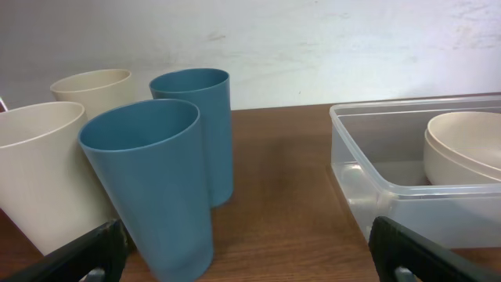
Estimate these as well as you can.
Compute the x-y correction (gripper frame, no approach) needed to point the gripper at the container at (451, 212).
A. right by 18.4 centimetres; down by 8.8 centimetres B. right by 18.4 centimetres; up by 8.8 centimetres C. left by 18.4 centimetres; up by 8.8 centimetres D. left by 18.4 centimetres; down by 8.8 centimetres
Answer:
A
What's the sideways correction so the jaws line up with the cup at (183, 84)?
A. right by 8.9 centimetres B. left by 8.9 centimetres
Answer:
B
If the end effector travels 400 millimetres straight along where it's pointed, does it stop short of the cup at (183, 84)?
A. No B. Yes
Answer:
A
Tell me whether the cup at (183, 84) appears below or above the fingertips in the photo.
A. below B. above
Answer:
B
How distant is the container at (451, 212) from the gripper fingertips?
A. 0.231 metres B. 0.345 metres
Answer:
A
